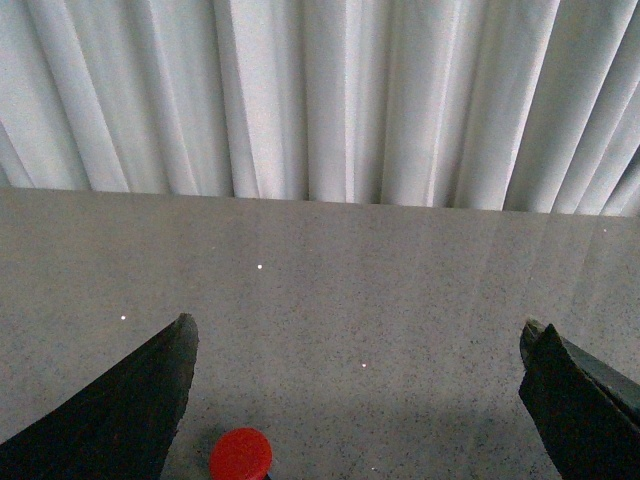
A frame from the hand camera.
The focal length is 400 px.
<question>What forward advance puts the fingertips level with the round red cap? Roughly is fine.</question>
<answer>0.07 meters</answer>
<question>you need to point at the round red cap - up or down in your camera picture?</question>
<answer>down</answer>
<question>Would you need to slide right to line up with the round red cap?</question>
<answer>no</answer>
